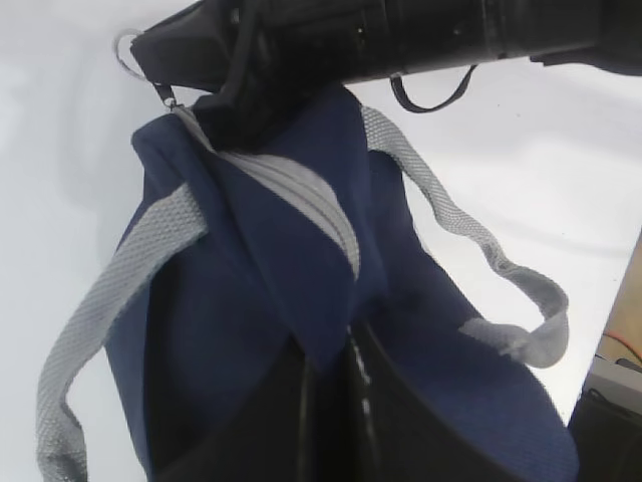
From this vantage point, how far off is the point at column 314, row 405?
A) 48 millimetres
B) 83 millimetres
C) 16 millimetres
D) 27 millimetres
B) 83 millimetres
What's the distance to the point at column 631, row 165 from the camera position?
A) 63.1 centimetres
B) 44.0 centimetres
B) 44.0 centimetres
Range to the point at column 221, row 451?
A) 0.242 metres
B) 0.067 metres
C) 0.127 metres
B) 0.067 metres
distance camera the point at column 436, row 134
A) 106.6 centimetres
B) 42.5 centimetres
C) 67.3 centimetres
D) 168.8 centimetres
B) 42.5 centimetres
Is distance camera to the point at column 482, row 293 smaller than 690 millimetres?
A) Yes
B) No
A) Yes
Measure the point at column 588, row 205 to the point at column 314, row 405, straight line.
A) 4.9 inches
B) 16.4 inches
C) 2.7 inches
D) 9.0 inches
B) 16.4 inches
